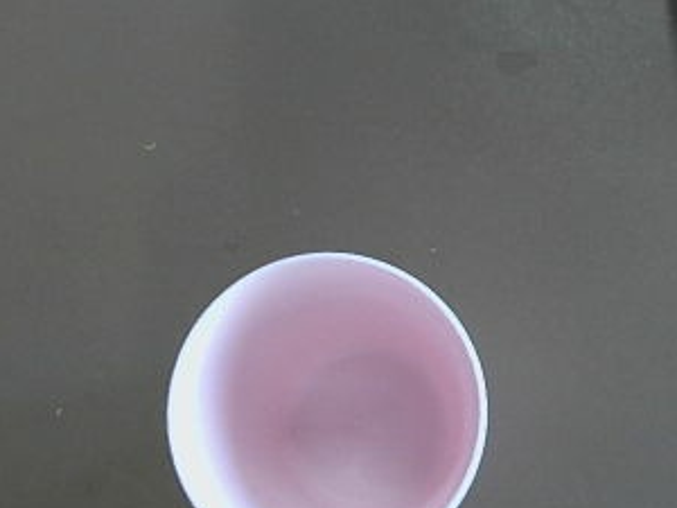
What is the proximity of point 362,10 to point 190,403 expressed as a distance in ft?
0.541

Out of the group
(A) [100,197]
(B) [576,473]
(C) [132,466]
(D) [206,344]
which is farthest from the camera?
(A) [100,197]

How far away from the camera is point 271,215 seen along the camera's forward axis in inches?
13.80

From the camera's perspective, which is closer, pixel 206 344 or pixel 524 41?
pixel 206 344

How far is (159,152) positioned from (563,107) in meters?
0.138

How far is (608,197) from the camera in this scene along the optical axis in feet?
1.100

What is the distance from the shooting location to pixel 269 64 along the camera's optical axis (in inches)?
14.30

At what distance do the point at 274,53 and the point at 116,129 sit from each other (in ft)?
0.200

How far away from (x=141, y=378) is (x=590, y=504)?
148 mm

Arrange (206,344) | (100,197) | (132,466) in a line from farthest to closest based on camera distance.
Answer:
(100,197) > (132,466) > (206,344)

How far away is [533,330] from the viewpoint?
12.95 inches

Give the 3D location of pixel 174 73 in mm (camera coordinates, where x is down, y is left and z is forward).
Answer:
(-63, 57, 368)

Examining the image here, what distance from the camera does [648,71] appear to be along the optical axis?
0.343m

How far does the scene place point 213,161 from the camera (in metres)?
0.358

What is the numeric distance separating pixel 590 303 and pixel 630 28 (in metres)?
0.096

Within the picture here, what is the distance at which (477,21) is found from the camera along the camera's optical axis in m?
0.356

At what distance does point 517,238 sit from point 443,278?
0.028 meters

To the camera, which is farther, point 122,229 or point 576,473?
point 122,229

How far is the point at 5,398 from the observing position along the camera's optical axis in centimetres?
34.9

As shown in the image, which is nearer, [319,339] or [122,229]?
[319,339]

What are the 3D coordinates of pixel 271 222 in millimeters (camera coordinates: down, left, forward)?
(-11, 22, 350)

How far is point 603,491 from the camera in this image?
1.033ft

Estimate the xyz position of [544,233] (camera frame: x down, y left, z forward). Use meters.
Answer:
(-0.007, -0.067, 0.336)
